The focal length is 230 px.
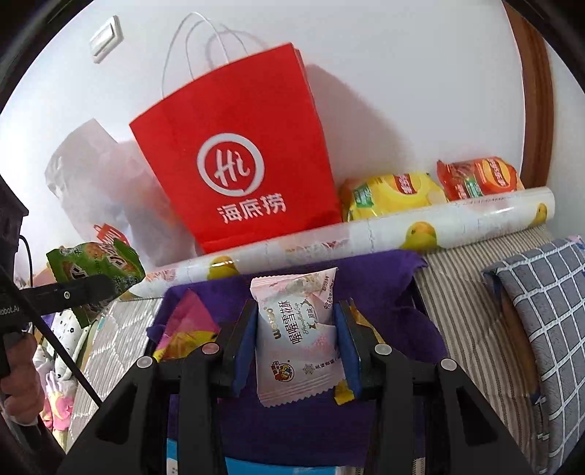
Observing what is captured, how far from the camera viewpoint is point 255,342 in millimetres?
103

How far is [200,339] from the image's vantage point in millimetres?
192

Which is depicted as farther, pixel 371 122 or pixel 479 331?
pixel 371 122

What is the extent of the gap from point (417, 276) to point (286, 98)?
25.1 centimetres

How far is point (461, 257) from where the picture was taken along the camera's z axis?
0.788ft

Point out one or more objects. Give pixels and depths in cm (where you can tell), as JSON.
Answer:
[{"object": "checked pillow", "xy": [540, 303]}, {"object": "purple cloth", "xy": [384, 288], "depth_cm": 22.5}, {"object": "pale pink snack packet", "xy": [296, 335], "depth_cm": 10.1}, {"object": "pink-yellow packet", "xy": [186, 329], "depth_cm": 19.8}]

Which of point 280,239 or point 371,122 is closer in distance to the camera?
point 280,239

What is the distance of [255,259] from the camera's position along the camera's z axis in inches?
10.67

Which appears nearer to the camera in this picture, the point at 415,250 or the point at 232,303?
the point at 415,250

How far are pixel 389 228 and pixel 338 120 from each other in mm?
196

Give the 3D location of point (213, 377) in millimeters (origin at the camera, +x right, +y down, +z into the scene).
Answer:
(-29, 45, 65)

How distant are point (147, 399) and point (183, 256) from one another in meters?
0.344

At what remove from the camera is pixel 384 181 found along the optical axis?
0.312m

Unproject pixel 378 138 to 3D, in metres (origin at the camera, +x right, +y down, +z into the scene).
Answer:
(0.134, -0.182, 0.322)

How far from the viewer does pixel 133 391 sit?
0.048 meters

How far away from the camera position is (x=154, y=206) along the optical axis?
307mm

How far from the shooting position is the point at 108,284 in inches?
4.63

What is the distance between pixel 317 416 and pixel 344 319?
0.129 m
